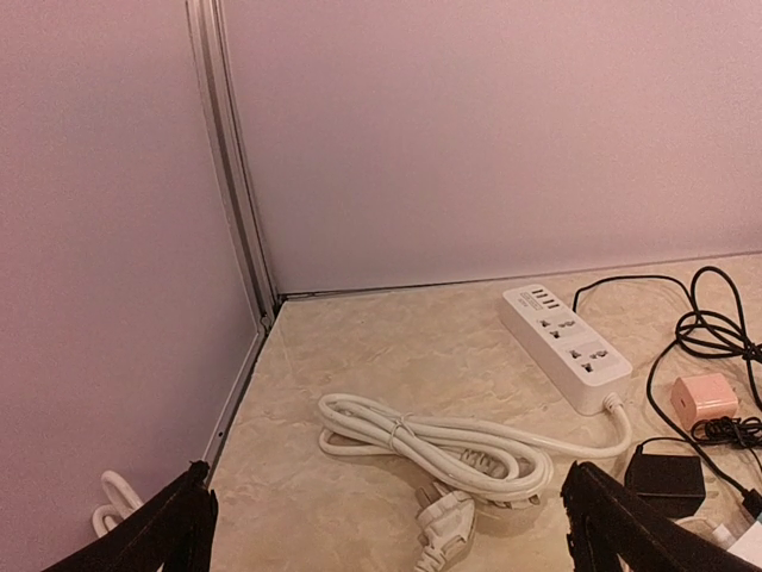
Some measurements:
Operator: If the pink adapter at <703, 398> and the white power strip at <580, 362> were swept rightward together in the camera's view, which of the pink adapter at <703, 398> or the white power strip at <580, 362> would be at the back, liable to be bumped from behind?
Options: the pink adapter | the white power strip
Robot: the white power strip
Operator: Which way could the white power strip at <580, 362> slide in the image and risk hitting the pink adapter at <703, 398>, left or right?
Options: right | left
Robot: right
